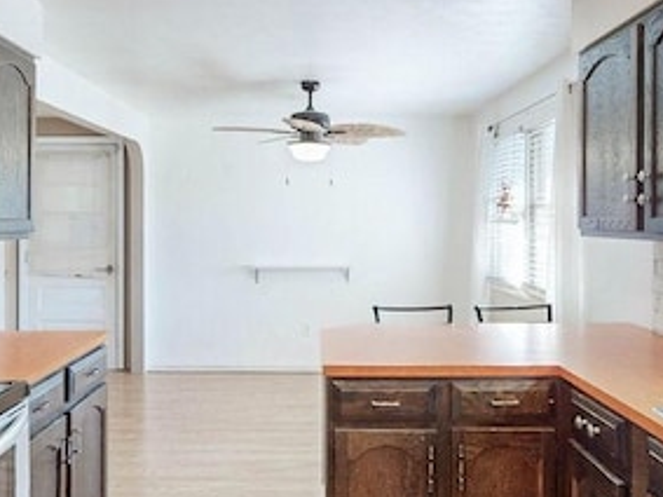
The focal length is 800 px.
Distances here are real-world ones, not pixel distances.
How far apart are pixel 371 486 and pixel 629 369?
898 millimetres

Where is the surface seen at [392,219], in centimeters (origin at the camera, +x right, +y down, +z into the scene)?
(54, -26, 728)

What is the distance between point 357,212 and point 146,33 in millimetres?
3453

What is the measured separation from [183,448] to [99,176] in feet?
10.8

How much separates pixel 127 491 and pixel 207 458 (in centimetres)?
68

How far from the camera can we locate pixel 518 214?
5.75 meters

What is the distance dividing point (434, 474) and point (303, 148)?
3014 millimetres

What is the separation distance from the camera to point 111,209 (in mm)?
7168

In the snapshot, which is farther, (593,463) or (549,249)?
(549,249)

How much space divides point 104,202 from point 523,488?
5440 mm

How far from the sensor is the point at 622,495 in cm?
212

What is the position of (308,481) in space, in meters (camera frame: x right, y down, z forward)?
(-0.13, 1.22, 4.15)

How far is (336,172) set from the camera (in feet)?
23.7

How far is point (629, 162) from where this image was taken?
9.25 ft

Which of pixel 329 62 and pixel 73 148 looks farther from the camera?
pixel 73 148

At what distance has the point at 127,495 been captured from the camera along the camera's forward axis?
3885 millimetres

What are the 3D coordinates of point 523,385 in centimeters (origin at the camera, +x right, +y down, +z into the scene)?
(62, 45, 263)

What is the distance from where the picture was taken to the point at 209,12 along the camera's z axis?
372 cm

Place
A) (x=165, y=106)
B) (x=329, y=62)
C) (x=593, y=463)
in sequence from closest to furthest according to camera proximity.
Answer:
(x=593, y=463)
(x=329, y=62)
(x=165, y=106)

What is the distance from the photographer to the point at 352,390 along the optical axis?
2597mm

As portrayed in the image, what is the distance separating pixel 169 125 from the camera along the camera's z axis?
716 cm

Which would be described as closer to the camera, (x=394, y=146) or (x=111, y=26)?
(x=111, y=26)

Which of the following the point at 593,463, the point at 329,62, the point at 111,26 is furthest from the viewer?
the point at 329,62
